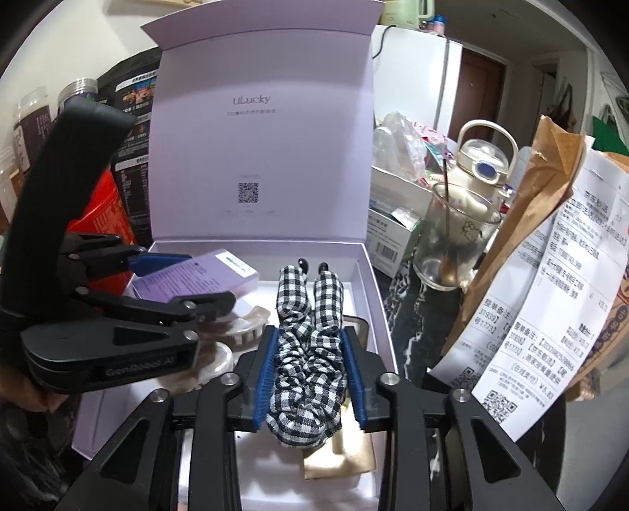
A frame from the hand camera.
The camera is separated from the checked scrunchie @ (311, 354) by 11 centimeters.
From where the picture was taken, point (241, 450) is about 14 centimeters away.
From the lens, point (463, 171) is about 26 centimeters away.
